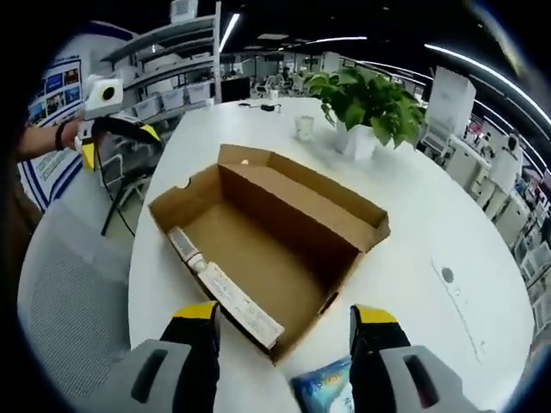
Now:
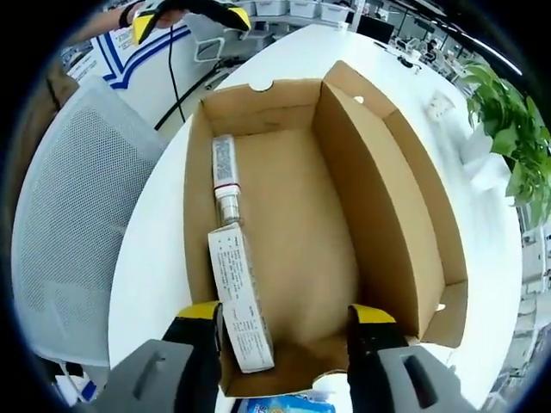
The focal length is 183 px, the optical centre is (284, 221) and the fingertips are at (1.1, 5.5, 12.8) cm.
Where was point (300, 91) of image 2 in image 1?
[207, 177]
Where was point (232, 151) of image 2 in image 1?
[185, 235]
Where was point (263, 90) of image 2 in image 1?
[186, 187]
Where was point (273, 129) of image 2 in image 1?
[201, 211]
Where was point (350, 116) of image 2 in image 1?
[245, 176]
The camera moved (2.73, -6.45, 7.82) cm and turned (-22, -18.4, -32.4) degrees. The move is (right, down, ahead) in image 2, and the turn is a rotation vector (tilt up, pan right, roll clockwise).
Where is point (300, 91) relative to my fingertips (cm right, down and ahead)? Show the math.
Same point in image 1: (207, 177)
Lens distortion: too large to triangulate
Depth by eye ~ 18.2 cm
Right of the camera ~ 1.9 cm
Down from the camera ~ -16.1 cm
Offset = (right, down, depth) - fingertips = (1.9, -16.1, 18.2) - (1.1, 5.5, 12.8) = (0.8, -21.6, 5.4) cm
If I closed now, would that point be between the fingertips? no
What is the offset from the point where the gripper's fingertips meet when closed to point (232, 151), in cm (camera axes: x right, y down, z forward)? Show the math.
Same point in image 1: (185, 235)
Lens distortion: too large to triangulate
Depth by eye ~ 20.3 cm
Right of the camera ~ -6.3 cm
Down from the camera ~ -8.5 cm
Offset = (right, down, depth) - fingertips = (-6.3, -8.5, 20.3) - (1.1, 5.5, 12.8) = (-7.4, -14.0, 7.5) cm
If I closed now, would that point be between the fingertips? no
